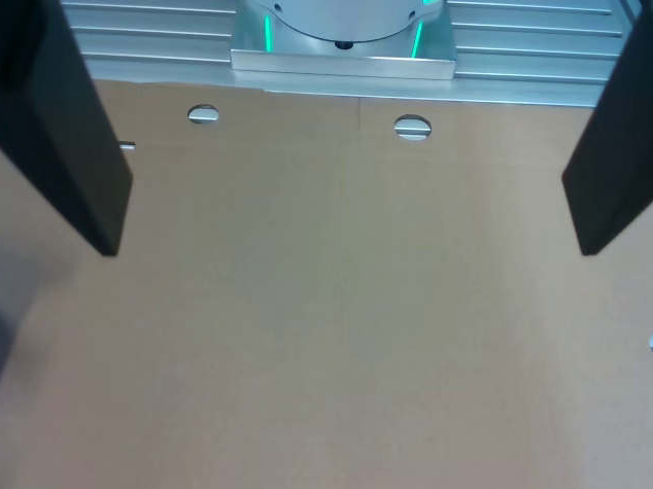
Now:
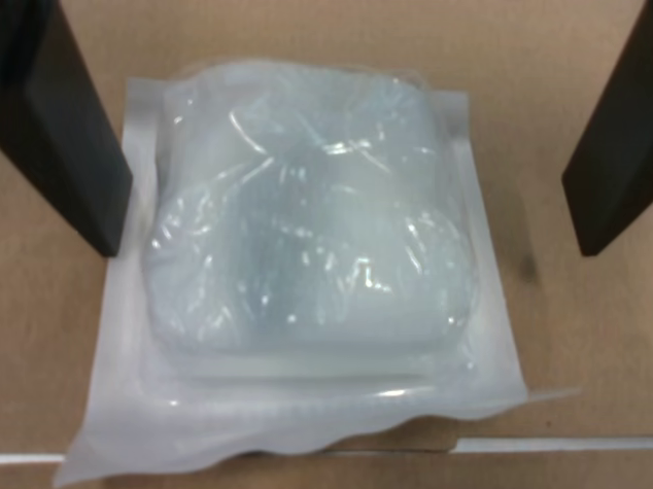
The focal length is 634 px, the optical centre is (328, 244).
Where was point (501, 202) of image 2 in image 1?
out of view
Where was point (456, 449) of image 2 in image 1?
out of view
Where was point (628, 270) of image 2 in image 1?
out of view
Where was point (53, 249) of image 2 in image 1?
out of view
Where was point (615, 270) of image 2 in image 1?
out of view
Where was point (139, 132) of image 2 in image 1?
out of view
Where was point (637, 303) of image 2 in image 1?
out of view
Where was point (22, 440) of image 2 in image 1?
out of view
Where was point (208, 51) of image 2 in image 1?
out of view
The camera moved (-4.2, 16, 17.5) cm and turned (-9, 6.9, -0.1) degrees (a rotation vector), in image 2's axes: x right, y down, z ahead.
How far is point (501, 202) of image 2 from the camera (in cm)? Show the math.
Same point in image 1: out of view, so can't triangulate
Estimated depth ~ 13.5 cm
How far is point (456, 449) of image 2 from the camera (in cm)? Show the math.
Same point in image 1: out of view, so can't triangulate
Estimated depth ~ 10.6 cm
